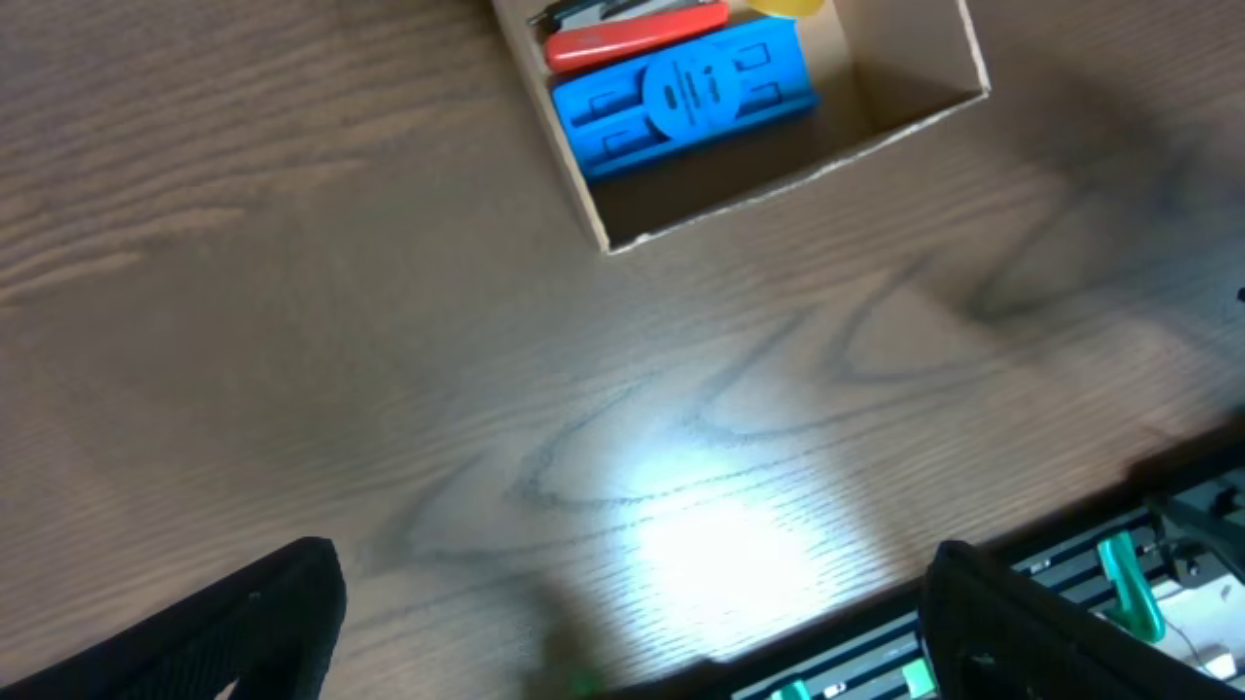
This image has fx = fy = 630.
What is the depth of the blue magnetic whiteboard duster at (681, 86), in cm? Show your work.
Real span ≈ 5.2 cm
Edges: (669, 49), (701, 143)
Span in the image = √((701 - 669)² + (143 - 49)²) = 99 px
Distance from the camera = focal length × real span / span in the image = 630 × 5.2 / 99 = 33.1 cm
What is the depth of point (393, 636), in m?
0.396
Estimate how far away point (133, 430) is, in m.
0.365
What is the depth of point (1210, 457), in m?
0.426
